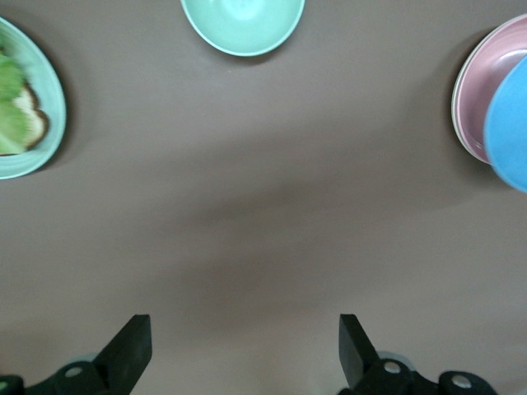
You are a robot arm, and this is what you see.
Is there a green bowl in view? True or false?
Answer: True
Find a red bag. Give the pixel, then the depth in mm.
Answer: No red bag in view, so I can't say.
